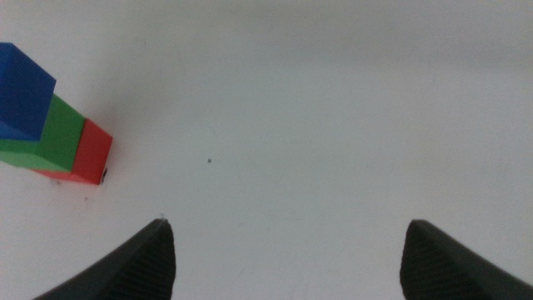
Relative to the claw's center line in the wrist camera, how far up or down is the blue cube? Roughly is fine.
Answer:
26mm up
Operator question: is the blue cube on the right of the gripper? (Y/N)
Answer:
N
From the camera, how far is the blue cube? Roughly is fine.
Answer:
260mm
